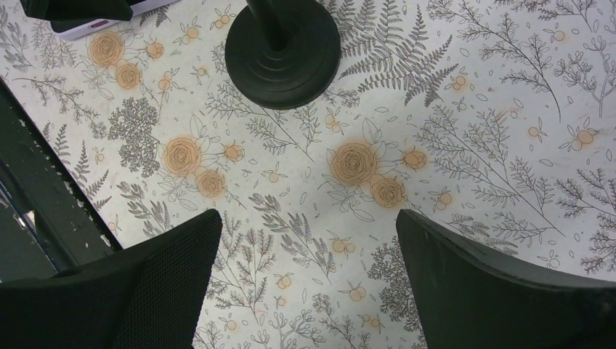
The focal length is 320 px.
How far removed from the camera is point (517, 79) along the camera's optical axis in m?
0.281

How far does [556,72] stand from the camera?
0.912 ft

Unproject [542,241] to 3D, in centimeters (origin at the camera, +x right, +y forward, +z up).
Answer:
(20.3, 27.2, -5.5)

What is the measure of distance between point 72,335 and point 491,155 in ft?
1.011

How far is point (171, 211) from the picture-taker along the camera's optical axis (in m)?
0.315

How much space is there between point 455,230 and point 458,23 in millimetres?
192

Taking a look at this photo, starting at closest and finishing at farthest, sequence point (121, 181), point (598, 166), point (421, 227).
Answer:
point (421, 227), point (598, 166), point (121, 181)

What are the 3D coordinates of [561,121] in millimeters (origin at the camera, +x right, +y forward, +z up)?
(222, 275, 50)

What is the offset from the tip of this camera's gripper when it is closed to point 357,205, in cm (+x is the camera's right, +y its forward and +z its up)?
(4.4, 14.4, -0.7)

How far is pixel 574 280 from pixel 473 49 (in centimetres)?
27.7

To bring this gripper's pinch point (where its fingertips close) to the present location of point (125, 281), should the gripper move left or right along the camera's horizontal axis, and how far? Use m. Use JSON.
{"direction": "left", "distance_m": 0.043}

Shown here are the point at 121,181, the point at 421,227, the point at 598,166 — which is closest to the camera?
the point at 421,227

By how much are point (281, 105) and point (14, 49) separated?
1.031 feet

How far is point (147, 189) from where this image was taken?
1.047 feet

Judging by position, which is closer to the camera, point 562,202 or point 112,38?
point 562,202

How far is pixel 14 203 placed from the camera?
1.096ft

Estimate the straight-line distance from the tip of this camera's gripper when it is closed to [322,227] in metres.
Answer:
0.150

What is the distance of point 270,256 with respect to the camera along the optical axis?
0.301 m

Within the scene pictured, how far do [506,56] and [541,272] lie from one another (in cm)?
27.6

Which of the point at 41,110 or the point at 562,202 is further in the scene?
the point at 41,110

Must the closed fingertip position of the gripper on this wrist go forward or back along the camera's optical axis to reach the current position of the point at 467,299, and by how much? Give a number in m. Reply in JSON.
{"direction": "back", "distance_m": 0.065}

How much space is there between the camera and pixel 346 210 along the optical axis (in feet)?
0.965

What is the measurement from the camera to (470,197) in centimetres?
28.2

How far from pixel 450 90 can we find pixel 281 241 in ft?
0.694

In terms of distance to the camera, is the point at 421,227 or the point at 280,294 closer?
the point at 421,227

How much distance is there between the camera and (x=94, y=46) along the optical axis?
334mm

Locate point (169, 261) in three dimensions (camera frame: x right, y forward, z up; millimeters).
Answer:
(-44, 97, -26)
